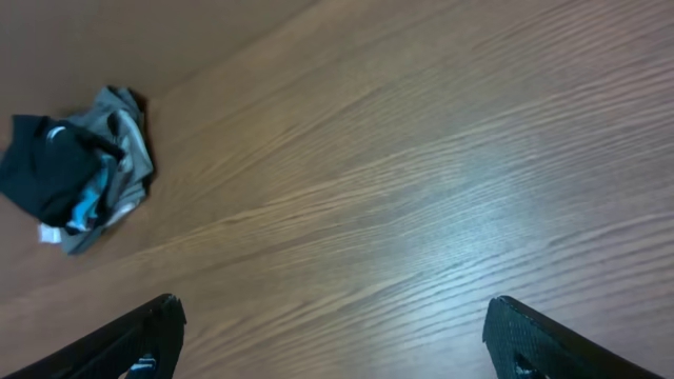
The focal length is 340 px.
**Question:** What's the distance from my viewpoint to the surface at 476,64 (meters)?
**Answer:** Roughly 0.46 meters

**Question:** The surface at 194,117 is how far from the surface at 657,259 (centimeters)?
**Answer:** Roughly 74 centimeters

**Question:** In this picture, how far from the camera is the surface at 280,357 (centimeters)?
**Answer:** Roughly 45 centimeters

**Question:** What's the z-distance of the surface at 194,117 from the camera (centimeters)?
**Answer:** Roughly 71 centimeters

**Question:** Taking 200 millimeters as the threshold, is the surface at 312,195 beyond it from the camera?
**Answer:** Yes

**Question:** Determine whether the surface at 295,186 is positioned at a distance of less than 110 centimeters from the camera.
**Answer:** Yes

